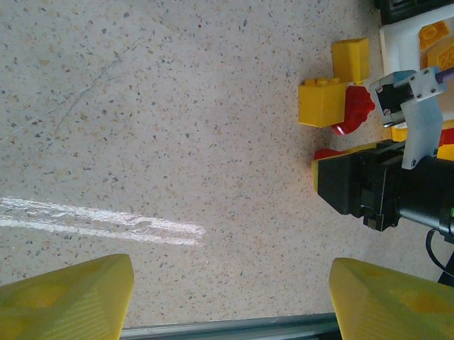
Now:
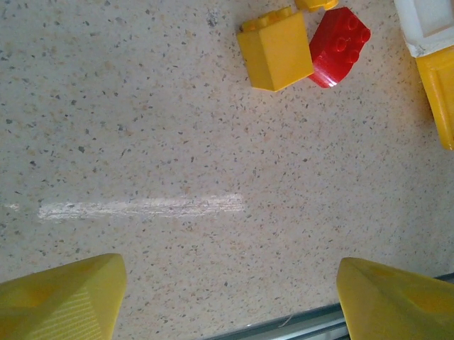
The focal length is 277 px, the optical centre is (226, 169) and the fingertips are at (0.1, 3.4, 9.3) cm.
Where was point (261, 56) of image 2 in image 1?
[316, 103]
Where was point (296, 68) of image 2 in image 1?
[334, 116]
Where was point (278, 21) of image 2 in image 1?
[331, 85]
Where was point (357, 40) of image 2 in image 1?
[367, 109]
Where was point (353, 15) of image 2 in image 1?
[367, 93]
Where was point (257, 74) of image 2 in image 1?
[306, 115]
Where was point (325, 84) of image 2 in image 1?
[339, 132]
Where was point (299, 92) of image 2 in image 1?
[323, 133]
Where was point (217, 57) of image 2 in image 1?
[284, 97]
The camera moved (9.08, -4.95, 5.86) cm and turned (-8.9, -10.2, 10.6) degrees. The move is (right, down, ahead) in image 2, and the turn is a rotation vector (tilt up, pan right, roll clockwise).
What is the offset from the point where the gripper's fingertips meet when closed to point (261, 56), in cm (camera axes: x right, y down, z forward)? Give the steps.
Match in image 1: (316, 103)
Lens distortion: small
Corrected for the turn = (316, 103) rotated by (8.9, 10.2, -10.6) degrees = (361, 25)
Parallax in x = 361 - 261 = 100 px
Pixels from centre = 361 - 226 = 135 px
Depth = (focal length · move right - pixels from centre · move ahead) / parallax = (277 · 9.08 - 135 · 5.86) / 100 = (2515.16 - 791.1) / 100 = 1724.06 / 100 = 17.2 cm
Right of the camera = (x - centre x) · depth / focal length = (261 - 226) · 17.2 / 277 = 2.2 cm
Down from the camera = (y - centre y) · depth / focal length = (56 - 169) · 17.2 / 277 = -7.0 cm
From the fingertips = (right, down, depth) - fingertips = (2.2, -7.0, 17.2) - (0.1, 3.4, 9.3) = (2.1, -10.4, 7.9) cm
If I closed now, would that point be between the fingertips? no
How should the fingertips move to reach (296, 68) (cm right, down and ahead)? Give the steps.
Match in image 1: (334, 116)
Lens distortion: small
Corrected for the turn = (334, 116) rotated by (8.9, 10.2, -10.6) degrees = (385, 35)
Parallax in x = 385 - 296 = 89 px
Pixels from centre = 385 - 226 = 159 px
Depth = (focal length · move right - pixels from centre · move ahead) / parallax = (277 · 9.08 - 159 · 5.86) / 89 = (2515.16 - 931.74) / 89 = 1583.42 / 89 = 17.8 cm
Right of the camera = (x - centre x) · depth / focal length = (296 - 226) · 17.8 / 277 = 4.5 cm
Down from the camera = (y - centre y) · depth / focal length = (68 - 169) · 17.8 / 277 = -6.5 cm
From the fingertips = (right, down, depth) - fingertips = (4.5, -6.5, 17.8) - (0.1, 3.4, 9.3) = (4.4, -9.9, 8.5) cm
If I closed now, would that point be between the fingertips? no
